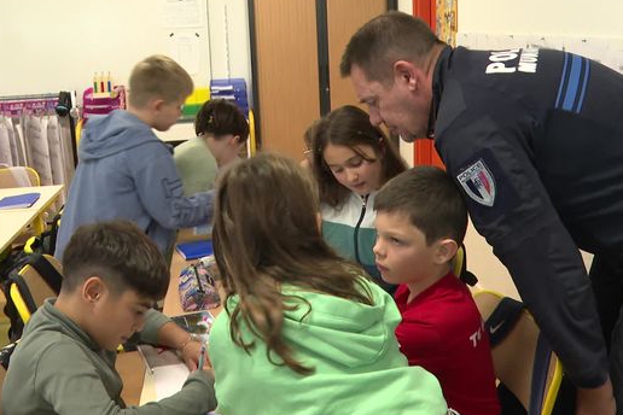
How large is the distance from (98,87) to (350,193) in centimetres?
388

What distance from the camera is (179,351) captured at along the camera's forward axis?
1.85 metres

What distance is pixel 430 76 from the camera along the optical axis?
61.7 inches

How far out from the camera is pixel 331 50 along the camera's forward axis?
18.9ft

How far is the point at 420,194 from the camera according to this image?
1624 millimetres

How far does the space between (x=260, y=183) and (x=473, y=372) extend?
0.63 m

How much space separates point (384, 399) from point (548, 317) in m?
0.37

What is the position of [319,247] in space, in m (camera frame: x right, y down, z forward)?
(0.01, 0.07, 1.25)

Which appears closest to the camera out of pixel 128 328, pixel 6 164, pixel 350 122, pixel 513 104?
pixel 513 104

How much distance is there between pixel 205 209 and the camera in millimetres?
2625

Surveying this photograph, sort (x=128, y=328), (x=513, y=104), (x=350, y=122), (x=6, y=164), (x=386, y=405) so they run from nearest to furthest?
(x=386, y=405)
(x=513, y=104)
(x=128, y=328)
(x=350, y=122)
(x=6, y=164)

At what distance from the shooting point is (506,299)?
1667 millimetres

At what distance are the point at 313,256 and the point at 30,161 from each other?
5.07 metres

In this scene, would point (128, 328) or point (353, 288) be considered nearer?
point (353, 288)

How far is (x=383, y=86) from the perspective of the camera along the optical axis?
1615 millimetres

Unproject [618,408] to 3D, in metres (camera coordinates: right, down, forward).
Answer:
(0.58, 0.38, 1.38)

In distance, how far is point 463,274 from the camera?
5.79 ft

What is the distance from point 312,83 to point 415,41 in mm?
4253

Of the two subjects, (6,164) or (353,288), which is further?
(6,164)

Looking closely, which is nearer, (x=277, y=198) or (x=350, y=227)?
(x=277, y=198)

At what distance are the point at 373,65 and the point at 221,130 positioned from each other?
1.30m

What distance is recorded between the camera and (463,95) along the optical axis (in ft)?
4.55

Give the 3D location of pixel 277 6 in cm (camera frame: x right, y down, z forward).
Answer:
(-26, -154, 570)
